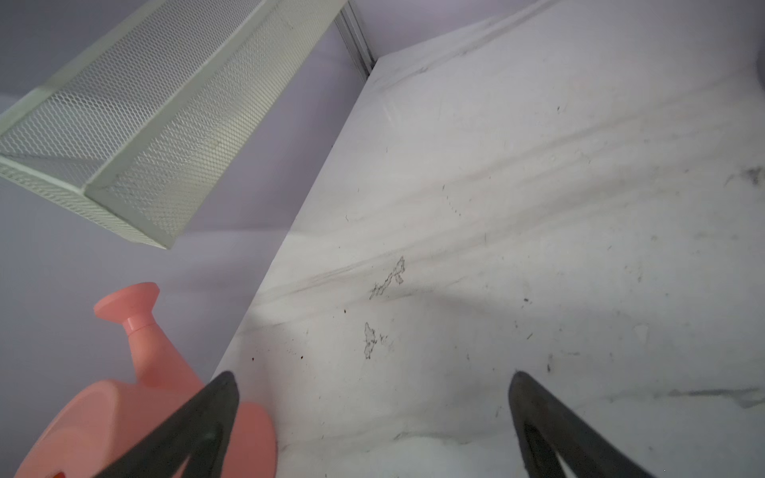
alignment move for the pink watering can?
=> left: 0.142 meters and down: 0.060 meters
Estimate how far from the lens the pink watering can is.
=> 0.146 meters
